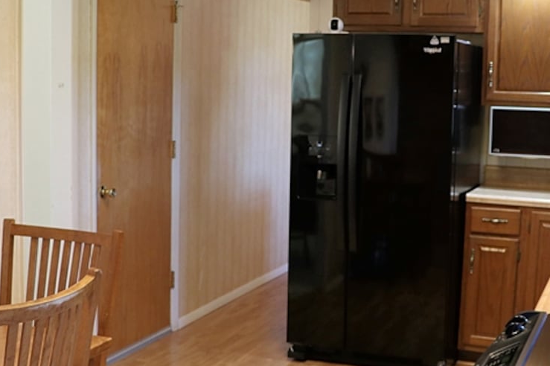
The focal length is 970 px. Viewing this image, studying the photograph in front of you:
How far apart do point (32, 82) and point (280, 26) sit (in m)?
2.72

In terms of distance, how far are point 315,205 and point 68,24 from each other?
153 cm

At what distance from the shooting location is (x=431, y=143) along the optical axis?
469cm

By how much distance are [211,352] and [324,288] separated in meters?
0.71

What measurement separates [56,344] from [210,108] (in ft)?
11.6

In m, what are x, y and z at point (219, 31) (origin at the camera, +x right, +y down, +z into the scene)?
(-0.33, -0.92, 5.88)

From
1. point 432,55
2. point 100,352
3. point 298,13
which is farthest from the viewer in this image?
point 298,13

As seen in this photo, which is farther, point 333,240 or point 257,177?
point 257,177

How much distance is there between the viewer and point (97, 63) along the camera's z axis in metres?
4.61

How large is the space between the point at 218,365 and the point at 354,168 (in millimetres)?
1221

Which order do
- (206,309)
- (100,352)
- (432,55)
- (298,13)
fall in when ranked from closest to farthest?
(100,352) < (432,55) < (206,309) < (298,13)

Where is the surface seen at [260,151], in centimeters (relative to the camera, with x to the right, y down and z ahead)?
(-10, -22, 666)

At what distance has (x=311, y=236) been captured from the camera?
16.4ft

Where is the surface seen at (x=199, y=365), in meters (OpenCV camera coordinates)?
(-0.38, 0.93, 4.92)

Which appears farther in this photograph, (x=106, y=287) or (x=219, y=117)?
(x=219, y=117)

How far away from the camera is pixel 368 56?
4.75m

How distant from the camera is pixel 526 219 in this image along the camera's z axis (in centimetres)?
484

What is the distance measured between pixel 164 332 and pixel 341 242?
1211 millimetres

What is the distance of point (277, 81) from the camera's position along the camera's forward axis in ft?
22.6

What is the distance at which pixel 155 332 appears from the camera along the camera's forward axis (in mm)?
5348

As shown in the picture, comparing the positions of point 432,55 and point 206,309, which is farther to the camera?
point 206,309

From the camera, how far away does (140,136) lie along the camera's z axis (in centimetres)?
504

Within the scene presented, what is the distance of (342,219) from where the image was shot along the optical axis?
4917 mm
